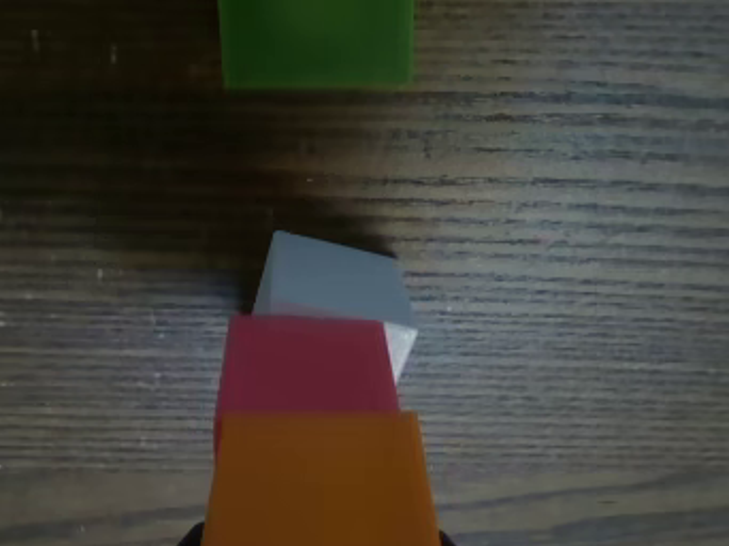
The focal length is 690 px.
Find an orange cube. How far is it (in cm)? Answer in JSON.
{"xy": [322, 523], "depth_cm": 7.6}
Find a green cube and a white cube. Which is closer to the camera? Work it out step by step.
Green cube: pixel (316, 3), depth ≈ 8.8 cm
White cube: pixel (335, 280), depth ≈ 12.4 cm
Comparison: 8.8 < 12.4
Closer to the camera: green cube
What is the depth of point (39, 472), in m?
0.166
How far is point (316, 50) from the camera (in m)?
0.091
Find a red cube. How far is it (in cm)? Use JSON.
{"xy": [310, 372], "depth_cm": 10.1}
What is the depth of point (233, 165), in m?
0.128
